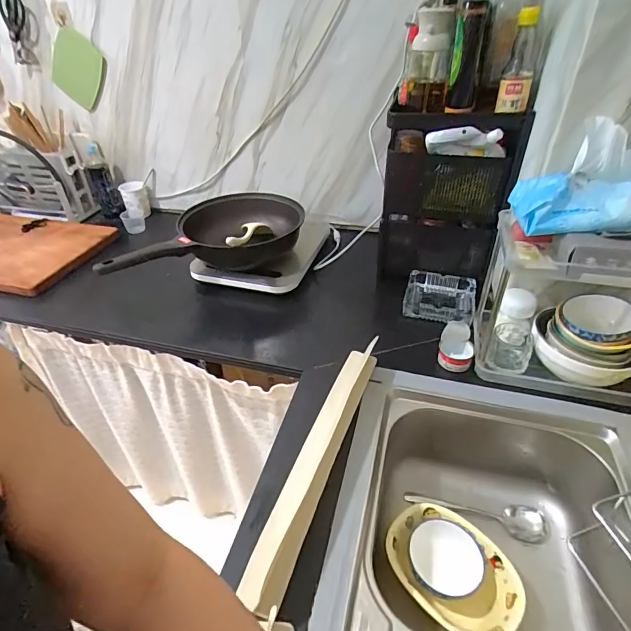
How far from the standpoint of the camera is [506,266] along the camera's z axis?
0.63 meters

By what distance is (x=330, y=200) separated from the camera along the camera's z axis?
122.8 centimetres

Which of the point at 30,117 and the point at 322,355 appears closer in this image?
the point at 322,355

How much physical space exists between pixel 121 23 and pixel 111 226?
54.7cm

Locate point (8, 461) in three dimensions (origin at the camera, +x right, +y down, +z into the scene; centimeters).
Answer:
(-15.3, 7.2, 20.3)

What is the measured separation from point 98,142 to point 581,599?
1.53 m

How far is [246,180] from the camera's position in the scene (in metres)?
1.21

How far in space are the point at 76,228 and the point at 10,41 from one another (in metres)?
0.52

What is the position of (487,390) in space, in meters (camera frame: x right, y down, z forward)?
(0.306, 0.133, 0.745)

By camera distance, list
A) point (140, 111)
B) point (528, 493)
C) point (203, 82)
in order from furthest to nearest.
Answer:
point (140, 111) > point (203, 82) > point (528, 493)

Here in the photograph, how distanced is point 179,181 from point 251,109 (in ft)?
1.16

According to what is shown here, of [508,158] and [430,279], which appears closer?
[508,158]

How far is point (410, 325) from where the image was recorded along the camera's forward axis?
0.90 m

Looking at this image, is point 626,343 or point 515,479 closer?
point 626,343

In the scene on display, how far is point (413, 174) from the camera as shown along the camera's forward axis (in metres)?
0.87

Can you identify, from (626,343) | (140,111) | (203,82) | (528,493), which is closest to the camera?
(626,343)

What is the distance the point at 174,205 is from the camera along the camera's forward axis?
51.68 inches

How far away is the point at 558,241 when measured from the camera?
64.4 centimetres

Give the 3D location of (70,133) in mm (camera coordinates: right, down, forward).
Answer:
(-739, -551, 1204)

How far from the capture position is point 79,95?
114.8 cm

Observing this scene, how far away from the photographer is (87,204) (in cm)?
129.2

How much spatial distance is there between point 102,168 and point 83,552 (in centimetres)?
126.1

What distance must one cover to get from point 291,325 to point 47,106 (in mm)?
973
